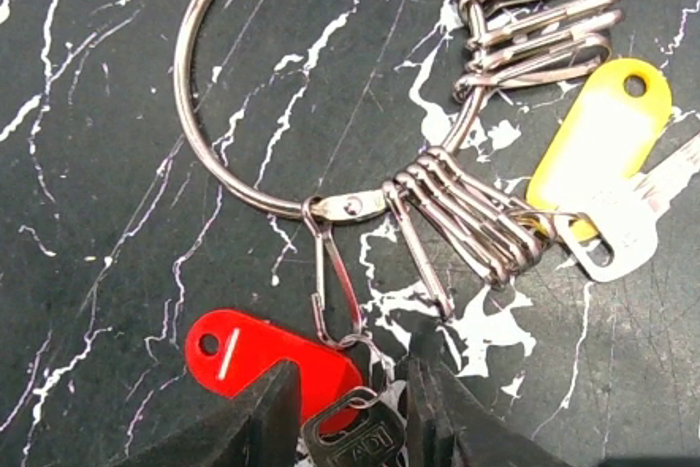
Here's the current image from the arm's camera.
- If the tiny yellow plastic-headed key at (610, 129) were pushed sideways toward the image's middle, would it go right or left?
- Left.
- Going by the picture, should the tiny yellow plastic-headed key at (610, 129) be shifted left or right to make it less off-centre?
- Left.
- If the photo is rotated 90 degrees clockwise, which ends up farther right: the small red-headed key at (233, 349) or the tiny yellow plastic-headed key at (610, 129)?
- The tiny yellow plastic-headed key.
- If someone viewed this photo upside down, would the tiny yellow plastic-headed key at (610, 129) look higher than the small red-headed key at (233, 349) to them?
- No.
